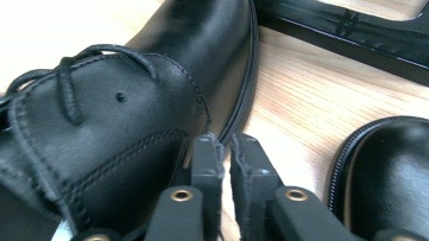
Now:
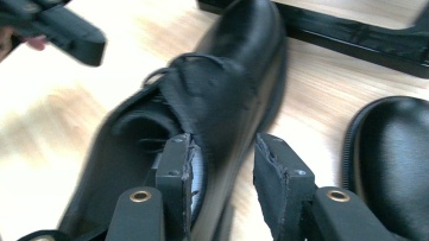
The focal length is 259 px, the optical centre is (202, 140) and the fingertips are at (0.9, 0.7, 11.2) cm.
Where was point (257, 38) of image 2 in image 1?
[214, 27]
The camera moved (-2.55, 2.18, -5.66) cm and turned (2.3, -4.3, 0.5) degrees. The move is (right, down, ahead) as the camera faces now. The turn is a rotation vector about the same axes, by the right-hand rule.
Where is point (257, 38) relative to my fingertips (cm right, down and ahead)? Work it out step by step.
In image 1: (214, 27)
Lens distortion: small
Corrected for the turn = (214, 27) rotated by (-2.3, 4.3, -0.5) degrees = (232, 38)
Shift in x = 232 - 257 = -25 px
Pixels from centre = 232 - 202 = 30 px
Depth = (focal length * move right - pixels from centre * move ahead) / shift = (259 * (-2.55) - 30 * (-5.66)) / (-25) = (-660.45 - (-169.8)) / (-25) = -490.65 / (-25) = 19.6 cm
Right of the camera = (x - centre x) * depth / focal length = (257 - 202) * 19.6 / 259 = 4.2 cm
Down from the camera = (y - centre y) * depth / focal length = (38 - 140) * 19.6 / 259 = -7.7 cm
Offset = (right, down, depth) - fingertips = (4.2, -7.7, 19.6) - (0.9, 0.7, 11.2) = (3.3, -8.4, 8.4) cm
Between the fingers? no
